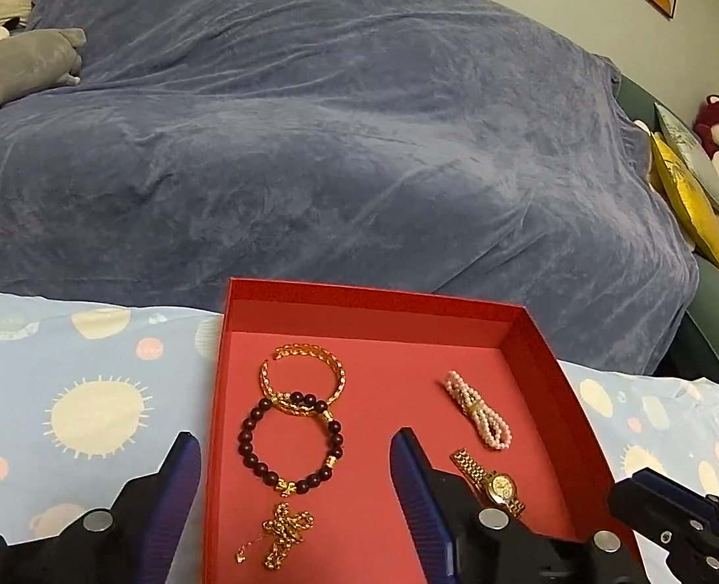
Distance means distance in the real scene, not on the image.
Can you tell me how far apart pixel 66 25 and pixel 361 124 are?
100.4 centimetres

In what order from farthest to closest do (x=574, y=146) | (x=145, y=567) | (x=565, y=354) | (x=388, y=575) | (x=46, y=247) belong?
(x=574, y=146) > (x=565, y=354) > (x=46, y=247) > (x=388, y=575) > (x=145, y=567)

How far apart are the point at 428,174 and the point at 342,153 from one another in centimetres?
15.8

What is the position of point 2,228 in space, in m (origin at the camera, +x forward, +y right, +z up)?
(0.569, -0.686, 0.154)

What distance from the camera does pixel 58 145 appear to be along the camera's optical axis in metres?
0.558

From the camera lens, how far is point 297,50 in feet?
2.901

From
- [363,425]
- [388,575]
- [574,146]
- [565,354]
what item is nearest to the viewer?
[388,575]

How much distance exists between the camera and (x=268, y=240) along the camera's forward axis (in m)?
0.689

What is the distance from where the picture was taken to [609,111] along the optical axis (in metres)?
1.174

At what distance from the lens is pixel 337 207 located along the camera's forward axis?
0.687 meters

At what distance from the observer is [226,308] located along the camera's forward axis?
0.240m

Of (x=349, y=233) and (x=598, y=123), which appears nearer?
(x=349, y=233)

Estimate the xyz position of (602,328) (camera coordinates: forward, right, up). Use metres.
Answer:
(0.863, 0.593, -0.070)

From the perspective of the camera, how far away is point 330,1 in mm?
894

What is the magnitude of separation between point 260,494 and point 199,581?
0.061 m

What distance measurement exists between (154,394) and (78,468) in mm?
71

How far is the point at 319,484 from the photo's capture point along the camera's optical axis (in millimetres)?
210

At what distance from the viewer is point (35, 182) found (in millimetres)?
556

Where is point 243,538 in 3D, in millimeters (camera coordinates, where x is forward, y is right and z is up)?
(176, -56, -126)

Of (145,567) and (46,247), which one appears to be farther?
(46,247)

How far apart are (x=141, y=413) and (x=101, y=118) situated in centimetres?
66.6

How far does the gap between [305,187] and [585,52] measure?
1.334 metres

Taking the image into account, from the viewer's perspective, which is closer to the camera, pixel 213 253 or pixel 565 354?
pixel 213 253
